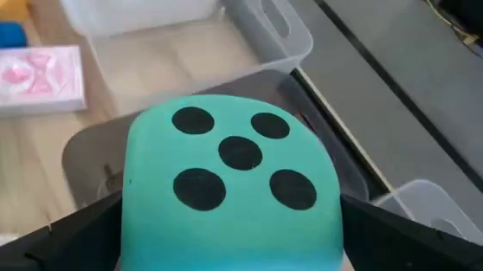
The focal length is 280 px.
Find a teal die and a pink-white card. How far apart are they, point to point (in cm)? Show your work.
Teal die: at (232, 231), depth ≈ 8.0 cm
Pink-white card: at (28, 78), depth ≈ 26.5 cm
Difference in the image plane ≈ 20.0 cm
Depth difference = 26.5 - 8.0 = 18.5 cm
Total distance = √(difference in the image plane² + depth difference²) = √(20.0² + 18.5²) = 27.2 cm
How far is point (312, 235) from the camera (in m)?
0.085
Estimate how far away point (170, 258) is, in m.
0.078
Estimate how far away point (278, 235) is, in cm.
8.2
